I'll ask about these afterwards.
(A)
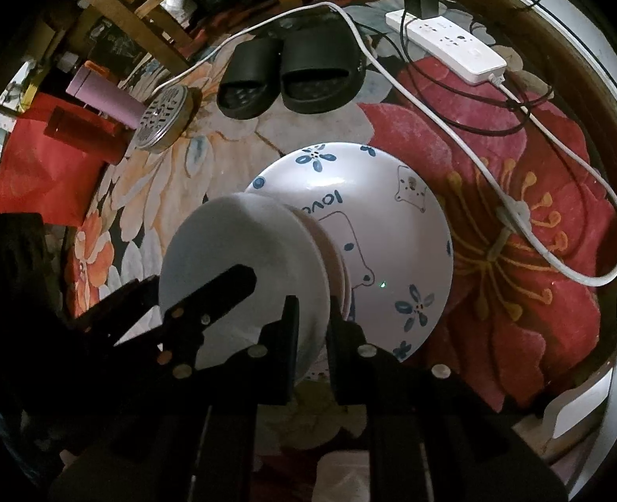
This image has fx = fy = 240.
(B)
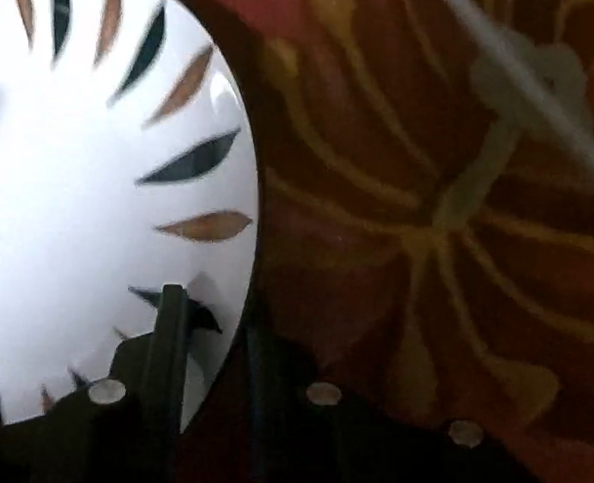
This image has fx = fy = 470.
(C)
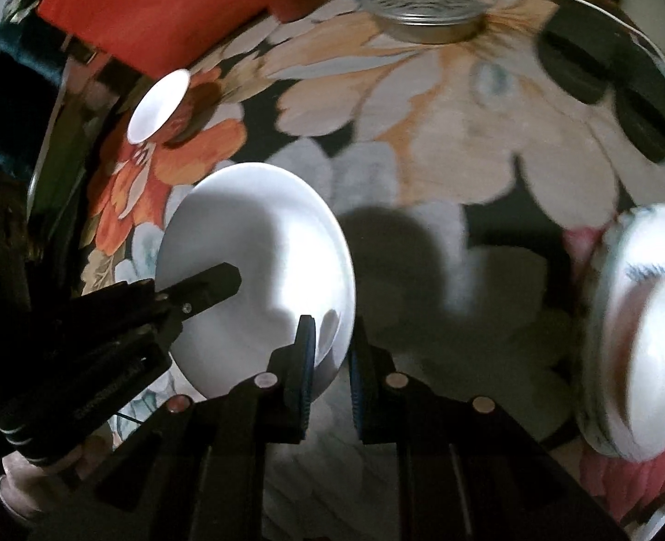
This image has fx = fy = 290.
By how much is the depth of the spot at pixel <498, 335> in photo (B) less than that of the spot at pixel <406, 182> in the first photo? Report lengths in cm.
3.3 centimetres.
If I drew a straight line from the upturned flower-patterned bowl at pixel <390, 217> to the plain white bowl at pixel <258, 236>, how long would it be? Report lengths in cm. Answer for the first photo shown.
Roughly 10.8 centimetres.
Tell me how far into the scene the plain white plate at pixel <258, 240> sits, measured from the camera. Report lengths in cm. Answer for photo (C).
Roughly 15.0 centimetres.
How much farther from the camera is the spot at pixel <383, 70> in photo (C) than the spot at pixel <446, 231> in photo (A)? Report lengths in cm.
8.8 centimetres.
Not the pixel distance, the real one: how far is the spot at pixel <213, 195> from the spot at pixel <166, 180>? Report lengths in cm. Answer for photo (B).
Roughly 2.2 centimetres.
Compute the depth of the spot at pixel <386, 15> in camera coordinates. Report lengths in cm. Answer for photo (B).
Roughly 14.4 centimetres.
